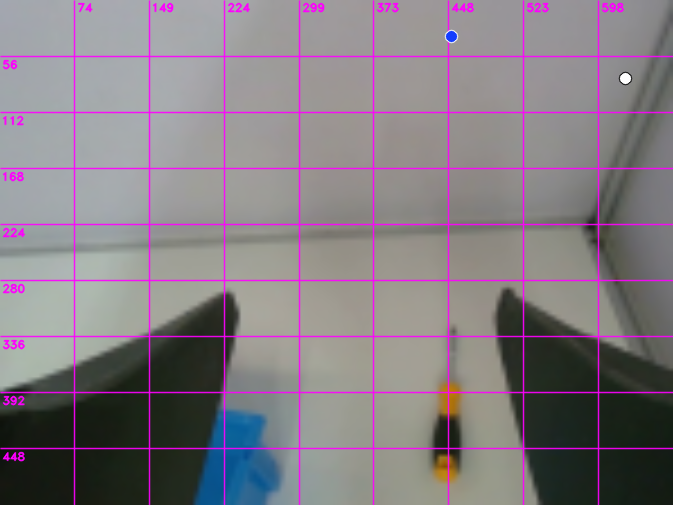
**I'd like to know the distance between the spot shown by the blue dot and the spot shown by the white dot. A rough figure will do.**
approx 23 centimetres

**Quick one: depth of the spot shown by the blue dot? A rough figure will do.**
52 centimetres or so.

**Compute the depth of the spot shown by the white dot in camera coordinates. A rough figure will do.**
54 centimetres or so.

